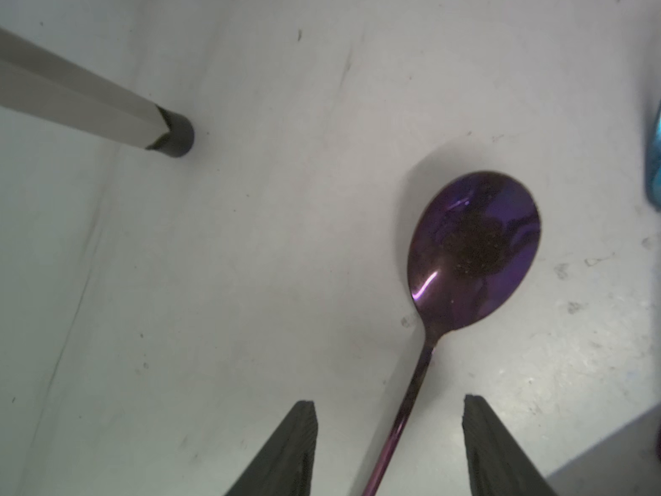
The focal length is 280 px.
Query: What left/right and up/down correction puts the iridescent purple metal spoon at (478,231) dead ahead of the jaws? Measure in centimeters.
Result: right: 3.3 cm; up: 5.3 cm
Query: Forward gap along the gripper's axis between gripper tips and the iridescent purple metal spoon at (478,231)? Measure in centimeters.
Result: around 1.6 cm
